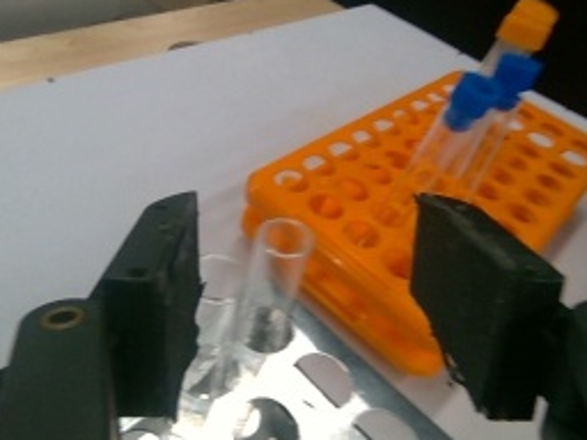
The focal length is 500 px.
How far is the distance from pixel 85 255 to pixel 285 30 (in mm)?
338

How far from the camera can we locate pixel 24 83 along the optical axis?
14.73 inches

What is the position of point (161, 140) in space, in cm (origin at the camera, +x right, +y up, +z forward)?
(-8.9, 5.3, 33.0)

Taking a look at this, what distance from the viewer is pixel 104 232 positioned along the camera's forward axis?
0.262 m

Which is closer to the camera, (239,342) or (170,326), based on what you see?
(170,326)

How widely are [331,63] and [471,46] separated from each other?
82.0cm

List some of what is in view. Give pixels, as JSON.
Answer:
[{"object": "clear uncapped tube", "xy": [264, 294]}]

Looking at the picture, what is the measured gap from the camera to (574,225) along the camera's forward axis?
1.199 feet

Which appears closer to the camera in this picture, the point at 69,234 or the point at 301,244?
the point at 301,244

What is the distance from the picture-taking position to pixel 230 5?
0.565 meters

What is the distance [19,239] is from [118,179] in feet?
0.224

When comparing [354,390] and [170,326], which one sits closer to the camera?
[170,326]

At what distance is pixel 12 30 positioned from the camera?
1.635 m

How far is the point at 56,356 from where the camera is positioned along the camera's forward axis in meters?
0.061

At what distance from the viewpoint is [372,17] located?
57.2cm

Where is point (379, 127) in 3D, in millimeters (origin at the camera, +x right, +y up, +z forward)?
(53, 58, 319)

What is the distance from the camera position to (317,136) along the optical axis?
373 millimetres

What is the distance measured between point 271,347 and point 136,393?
0.251 ft
